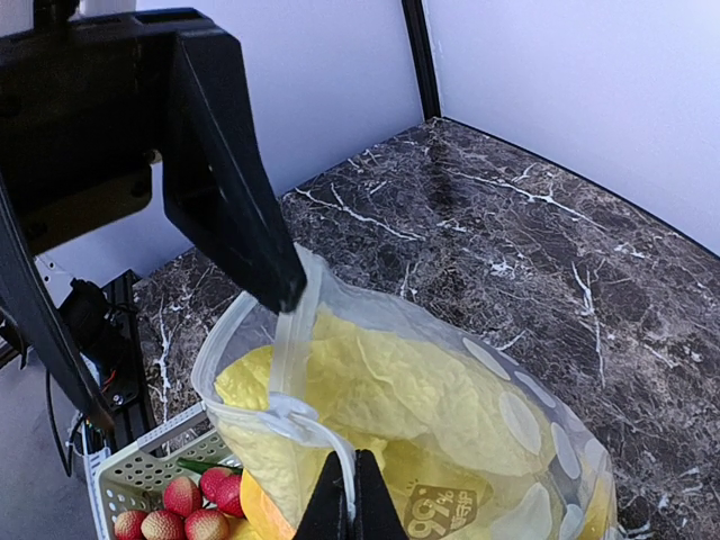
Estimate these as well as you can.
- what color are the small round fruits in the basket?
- red
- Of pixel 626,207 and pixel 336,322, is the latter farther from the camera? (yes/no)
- no
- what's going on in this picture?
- a black gripper is over an open see-through bag with something yellow inside, next to a basket of fruit on a dark marbled surface.
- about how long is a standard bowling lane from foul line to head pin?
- 60 feet, about 18 m
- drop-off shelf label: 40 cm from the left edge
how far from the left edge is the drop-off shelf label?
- 40 cm
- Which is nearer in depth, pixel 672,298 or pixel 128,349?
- pixel 672,298
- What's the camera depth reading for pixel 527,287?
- 42.1 cm
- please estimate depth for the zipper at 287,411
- 9.8 cm
